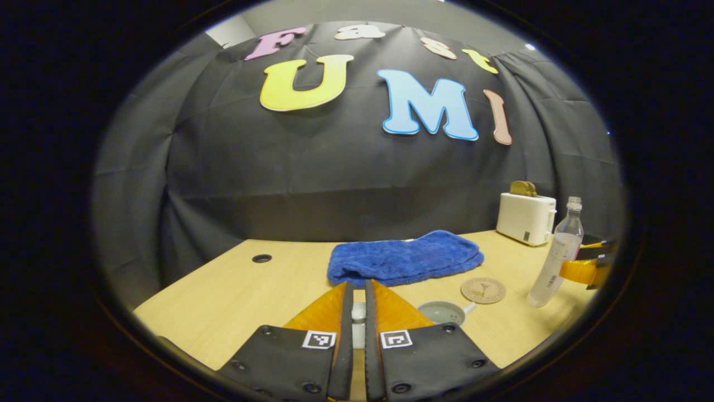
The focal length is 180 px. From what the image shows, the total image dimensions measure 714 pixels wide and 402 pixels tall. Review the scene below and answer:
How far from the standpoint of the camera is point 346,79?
1.619 ft

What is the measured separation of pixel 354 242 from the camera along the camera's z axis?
1.917ft

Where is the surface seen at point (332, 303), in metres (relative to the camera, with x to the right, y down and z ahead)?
(-0.016, 0.073, 0.101)

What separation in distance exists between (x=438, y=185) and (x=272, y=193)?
55.6cm

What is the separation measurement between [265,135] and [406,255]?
0.588 metres

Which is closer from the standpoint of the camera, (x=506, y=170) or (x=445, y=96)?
(x=445, y=96)

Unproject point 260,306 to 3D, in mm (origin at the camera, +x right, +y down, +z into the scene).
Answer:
(-170, 199, 232)

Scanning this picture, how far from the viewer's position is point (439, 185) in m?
0.558

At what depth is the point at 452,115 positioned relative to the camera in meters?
0.518

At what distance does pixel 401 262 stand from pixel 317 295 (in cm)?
19.2

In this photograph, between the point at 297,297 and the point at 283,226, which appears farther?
the point at 283,226

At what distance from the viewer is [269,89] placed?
0.454 metres

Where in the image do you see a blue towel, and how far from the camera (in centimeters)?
(404, 258), 37.4 centimeters

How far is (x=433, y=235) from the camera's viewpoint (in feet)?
1.624

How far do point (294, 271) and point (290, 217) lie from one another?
23.7 centimetres

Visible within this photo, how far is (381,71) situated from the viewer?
0.491 m

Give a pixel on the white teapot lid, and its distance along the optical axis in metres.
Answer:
[358,315], 0.087 metres

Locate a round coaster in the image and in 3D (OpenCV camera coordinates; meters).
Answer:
(483, 290), at (0.234, 0.178, 0.233)

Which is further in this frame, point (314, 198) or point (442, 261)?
point (314, 198)

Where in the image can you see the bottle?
(558,257)

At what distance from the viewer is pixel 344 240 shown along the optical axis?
583mm
